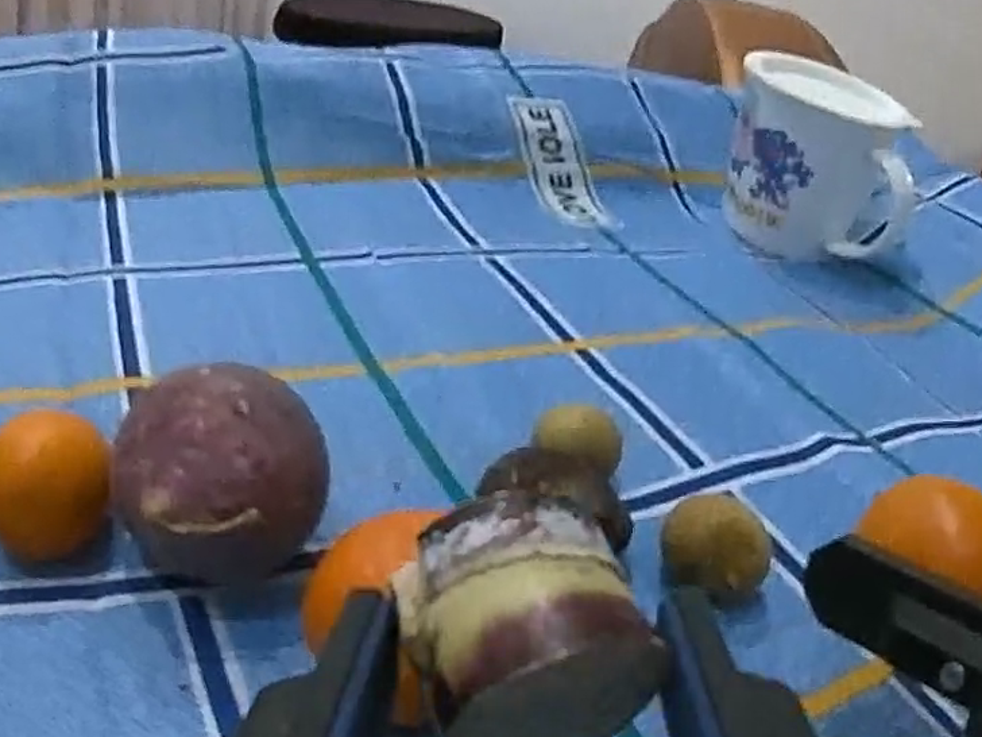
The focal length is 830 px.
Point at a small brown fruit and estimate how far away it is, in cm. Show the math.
Position in the image: (718, 550)
Edge pixels: (662, 549), (770, 549)
Apparent span = 770 − 662 = 108 px
Real span ≈ 2.8 cm
Depth = focal length × real span / apparent span = 830 × 2.8 / 108 = 21.5 cm
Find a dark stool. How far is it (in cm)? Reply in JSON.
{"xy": [335, 19], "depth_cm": 184.0}
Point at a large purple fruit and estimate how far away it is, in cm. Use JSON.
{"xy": [223, 470], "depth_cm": 15.7}
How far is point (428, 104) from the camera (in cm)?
40.8
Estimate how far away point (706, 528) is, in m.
0.201
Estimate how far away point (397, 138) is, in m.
0.400
